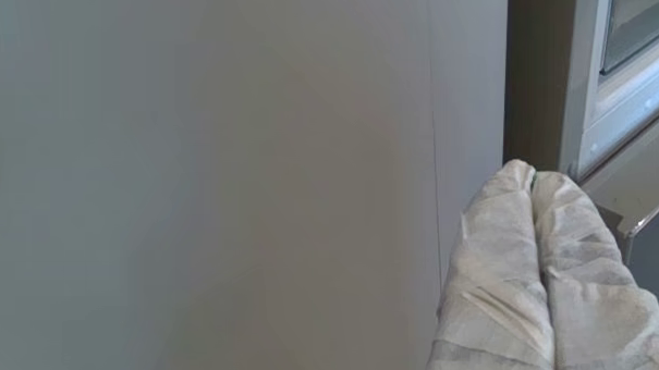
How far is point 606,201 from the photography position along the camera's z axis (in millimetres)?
490

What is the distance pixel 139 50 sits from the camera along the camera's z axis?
0.293 meters

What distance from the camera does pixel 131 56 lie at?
0.957ft

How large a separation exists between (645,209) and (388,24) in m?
0.250

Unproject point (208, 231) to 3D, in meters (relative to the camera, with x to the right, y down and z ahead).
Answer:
(-0.055, 0.023, 0.352)

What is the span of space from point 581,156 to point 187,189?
0.308m

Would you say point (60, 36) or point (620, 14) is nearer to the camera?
point (60, 36)

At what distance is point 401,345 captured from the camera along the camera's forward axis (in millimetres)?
504

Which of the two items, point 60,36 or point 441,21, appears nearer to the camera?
point 60,36

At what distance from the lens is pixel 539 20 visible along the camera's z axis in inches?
17.80

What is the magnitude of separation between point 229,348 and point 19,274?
125 mm

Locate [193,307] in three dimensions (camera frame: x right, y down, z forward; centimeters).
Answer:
(-6.5, 6.1, 36.5)

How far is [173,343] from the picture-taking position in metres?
0.365

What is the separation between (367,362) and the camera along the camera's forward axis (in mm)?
487

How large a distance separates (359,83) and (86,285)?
0.160 metres

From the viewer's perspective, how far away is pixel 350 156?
1.287ft

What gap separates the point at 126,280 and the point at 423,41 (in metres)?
0.193

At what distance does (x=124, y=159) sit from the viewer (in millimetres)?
309

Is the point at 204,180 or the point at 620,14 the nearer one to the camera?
the point at 204,180

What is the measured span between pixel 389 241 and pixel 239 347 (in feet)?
0.370

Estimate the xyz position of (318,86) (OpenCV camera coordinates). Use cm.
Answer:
(-0.4, -4.8, 35.7)
